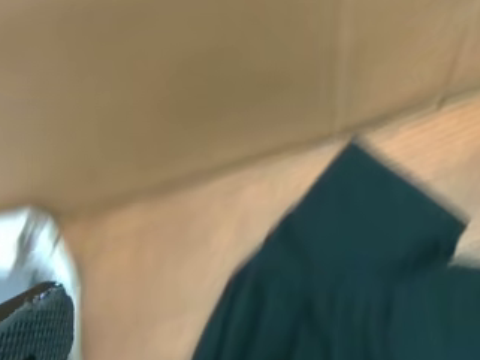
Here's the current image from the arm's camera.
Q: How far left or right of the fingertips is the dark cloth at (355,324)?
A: Probably 4.6 cm to the right.
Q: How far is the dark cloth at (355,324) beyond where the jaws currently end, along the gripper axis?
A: Around 25.4 cm to go.
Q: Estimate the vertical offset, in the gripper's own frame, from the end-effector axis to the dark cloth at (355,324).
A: Move 27.8 cm down.
